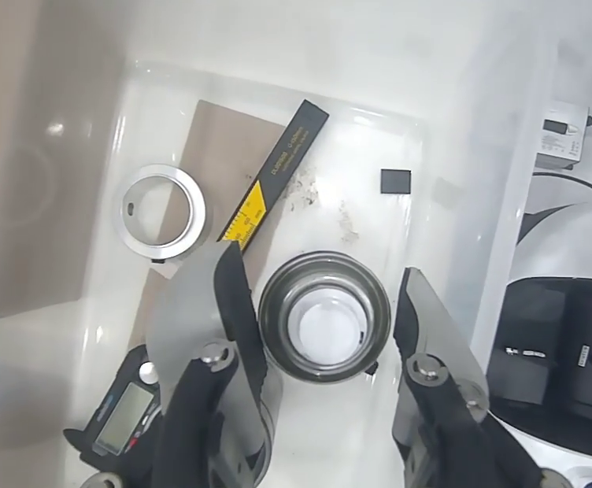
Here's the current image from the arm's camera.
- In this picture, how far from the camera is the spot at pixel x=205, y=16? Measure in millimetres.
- 172 millimetres
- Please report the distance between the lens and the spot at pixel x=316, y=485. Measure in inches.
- 8.3 inches
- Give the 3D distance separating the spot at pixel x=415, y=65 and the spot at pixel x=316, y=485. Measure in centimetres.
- 23.2 centimetres
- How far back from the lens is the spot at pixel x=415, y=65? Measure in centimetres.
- 17.4 centimetres
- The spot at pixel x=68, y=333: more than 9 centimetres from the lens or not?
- yes
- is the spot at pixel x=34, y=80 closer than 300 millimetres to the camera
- yes
